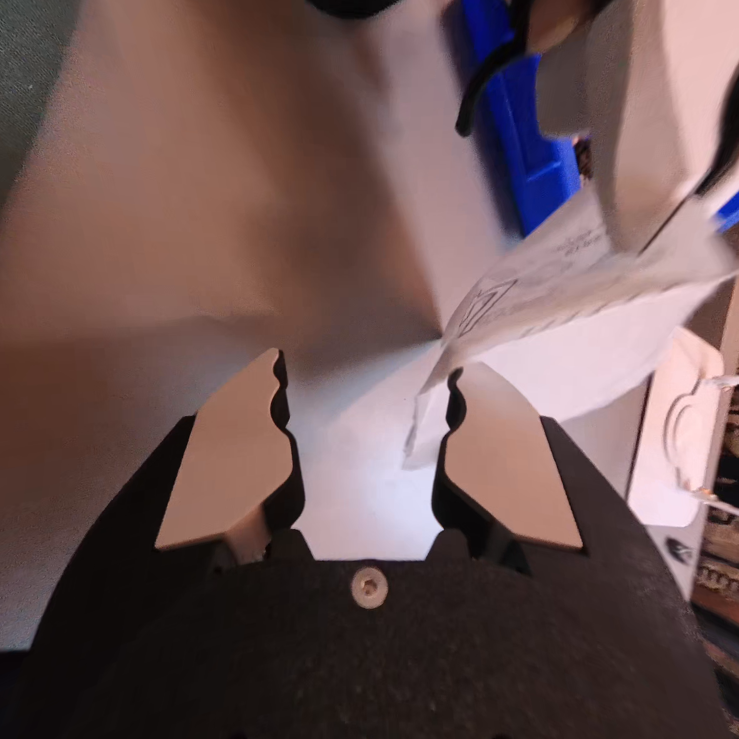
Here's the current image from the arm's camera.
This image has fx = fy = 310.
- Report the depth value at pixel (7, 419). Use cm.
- Approximately 12.8 centimeters
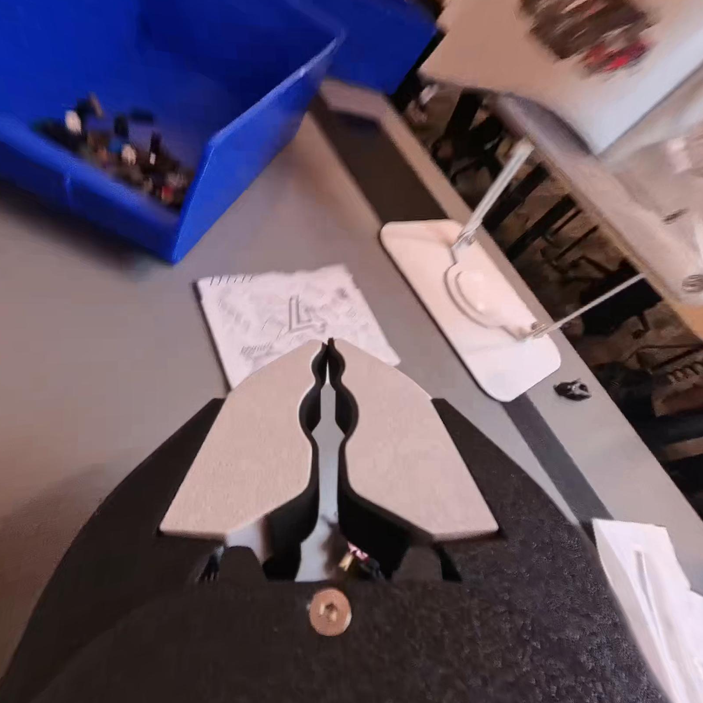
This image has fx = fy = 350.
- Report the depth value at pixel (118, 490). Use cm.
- Approximately 6.7 centimeters
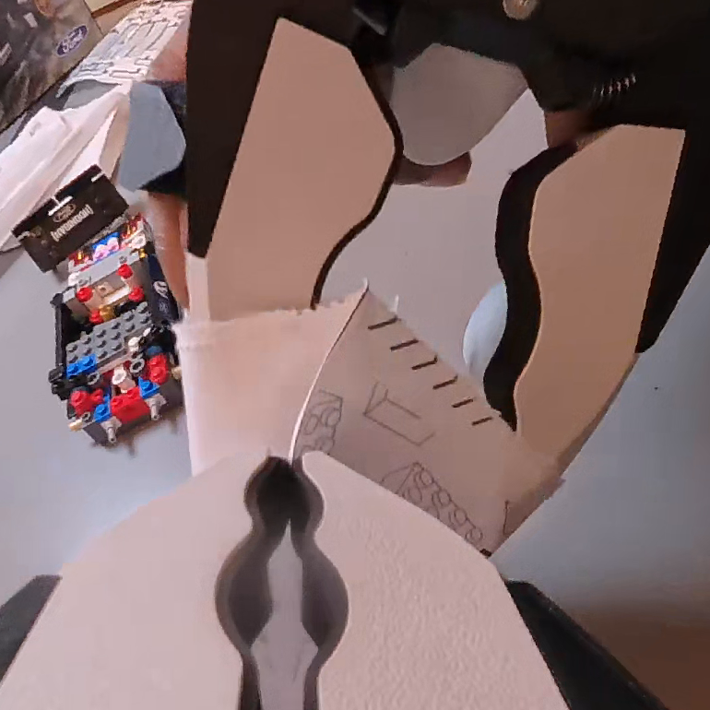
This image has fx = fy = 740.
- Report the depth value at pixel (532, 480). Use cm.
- Approximately 16.0 centimeters
